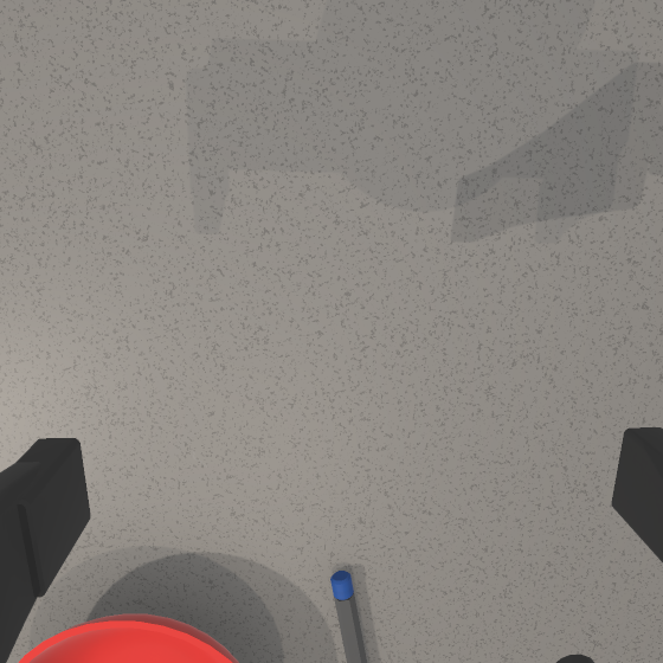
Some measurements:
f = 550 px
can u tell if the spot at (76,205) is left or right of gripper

left

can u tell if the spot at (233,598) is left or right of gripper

left

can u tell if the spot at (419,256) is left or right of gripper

right

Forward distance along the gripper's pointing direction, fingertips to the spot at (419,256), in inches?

4.1 inches

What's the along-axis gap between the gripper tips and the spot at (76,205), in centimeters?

11.2 centimeters

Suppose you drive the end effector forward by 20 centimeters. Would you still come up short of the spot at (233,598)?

no

